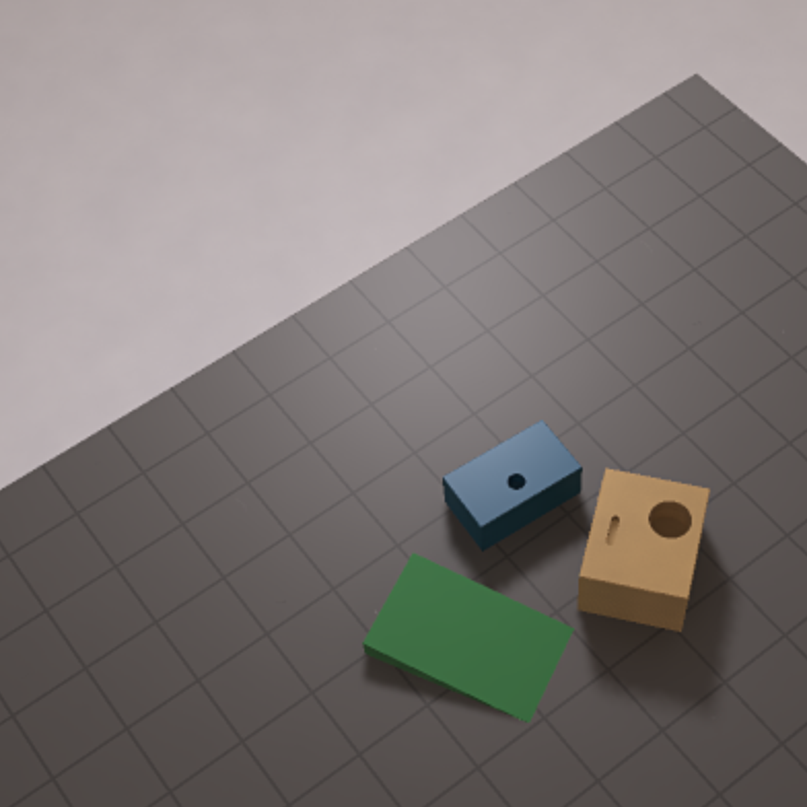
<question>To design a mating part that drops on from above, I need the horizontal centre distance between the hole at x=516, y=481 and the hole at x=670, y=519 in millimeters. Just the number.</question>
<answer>88</answer>
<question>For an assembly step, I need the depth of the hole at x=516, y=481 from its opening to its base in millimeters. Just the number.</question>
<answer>8</answer>
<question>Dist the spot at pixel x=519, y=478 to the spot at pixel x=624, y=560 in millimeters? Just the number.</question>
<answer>84</answer>
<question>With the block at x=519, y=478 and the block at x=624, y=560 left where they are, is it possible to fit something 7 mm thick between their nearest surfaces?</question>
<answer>Yep</answer>
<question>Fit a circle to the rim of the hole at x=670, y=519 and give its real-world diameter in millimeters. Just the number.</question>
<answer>23</answer>
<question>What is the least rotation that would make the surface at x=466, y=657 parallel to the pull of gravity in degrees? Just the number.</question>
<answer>82</answer>
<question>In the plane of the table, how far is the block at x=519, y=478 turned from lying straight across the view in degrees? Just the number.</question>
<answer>32</answer>
